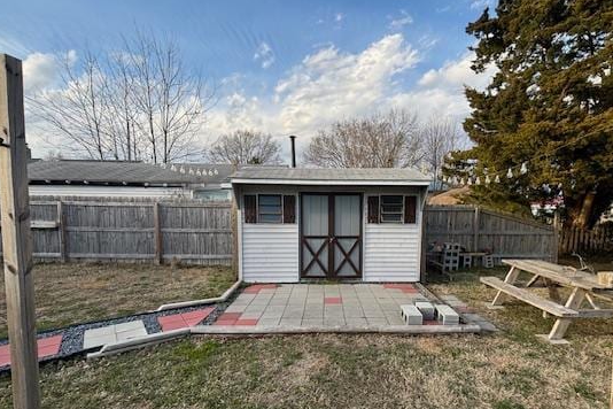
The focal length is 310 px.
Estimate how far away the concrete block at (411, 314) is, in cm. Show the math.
Edges: (401, 314), (422, 314)
True size ≈ 28.8 cm
Size in the image = 422 - 401 = 21 px
Distance from the camera = focal length · true size / size in the image = 310 · 28.8 / 21 = 425.1 cm
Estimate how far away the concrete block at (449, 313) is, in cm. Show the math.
Edges: (437, 316), (459, 316)
True size ≈ 31.1 cm
Size in the image = 459 - 437 = 22 px
Distance from the camera = focal length · true size / size in the image = 310 · 31.1 / 22 = 438.2 cm
